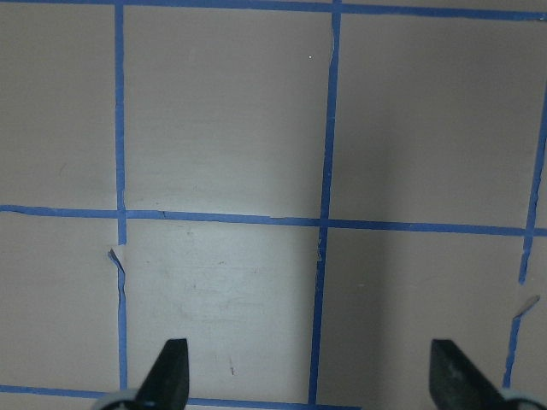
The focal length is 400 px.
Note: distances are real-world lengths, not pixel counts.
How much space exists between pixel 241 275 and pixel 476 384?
0.383m

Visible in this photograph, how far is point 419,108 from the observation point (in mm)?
455

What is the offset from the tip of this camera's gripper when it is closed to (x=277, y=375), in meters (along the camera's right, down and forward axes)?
(-0.012, 0.157, 0.336)

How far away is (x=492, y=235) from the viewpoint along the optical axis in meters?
0.470

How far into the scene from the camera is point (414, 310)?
48.3cm

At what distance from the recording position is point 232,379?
19.60 inches

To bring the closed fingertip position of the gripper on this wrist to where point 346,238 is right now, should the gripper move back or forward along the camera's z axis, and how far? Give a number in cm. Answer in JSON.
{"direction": "forward", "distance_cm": 31.3}

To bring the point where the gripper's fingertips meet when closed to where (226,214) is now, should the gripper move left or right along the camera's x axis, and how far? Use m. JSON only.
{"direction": "left", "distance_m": 0.073}

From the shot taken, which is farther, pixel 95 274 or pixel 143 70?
pixel 95 274

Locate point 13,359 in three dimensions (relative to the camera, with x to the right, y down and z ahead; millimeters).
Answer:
(-337, 198, 501)

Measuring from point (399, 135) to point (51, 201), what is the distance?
1.380ft

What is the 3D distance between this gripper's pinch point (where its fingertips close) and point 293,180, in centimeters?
31.8

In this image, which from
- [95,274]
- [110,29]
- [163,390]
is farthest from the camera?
[95,274]

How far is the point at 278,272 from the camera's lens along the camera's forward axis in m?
0.481

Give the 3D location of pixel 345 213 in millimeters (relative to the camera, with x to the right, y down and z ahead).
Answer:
(81, 11, 470)

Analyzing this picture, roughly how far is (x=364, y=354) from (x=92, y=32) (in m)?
0.501

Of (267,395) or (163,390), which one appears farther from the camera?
(267,395)

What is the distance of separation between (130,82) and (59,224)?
0.192m

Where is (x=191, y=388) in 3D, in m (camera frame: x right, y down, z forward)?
(-0.108, 0.233, 0.500)

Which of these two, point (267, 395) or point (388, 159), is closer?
point (388, 159)

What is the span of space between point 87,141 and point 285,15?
0.271 metres

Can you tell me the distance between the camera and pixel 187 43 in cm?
45.0

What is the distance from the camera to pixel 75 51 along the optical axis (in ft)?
1.488

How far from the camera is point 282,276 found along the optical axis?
48.1 centimetres

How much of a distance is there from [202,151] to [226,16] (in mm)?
154

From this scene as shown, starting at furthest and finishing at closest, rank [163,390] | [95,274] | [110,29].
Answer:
1. [95,274]
2. [110,29]
3. [163,390]

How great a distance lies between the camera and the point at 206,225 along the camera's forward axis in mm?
475
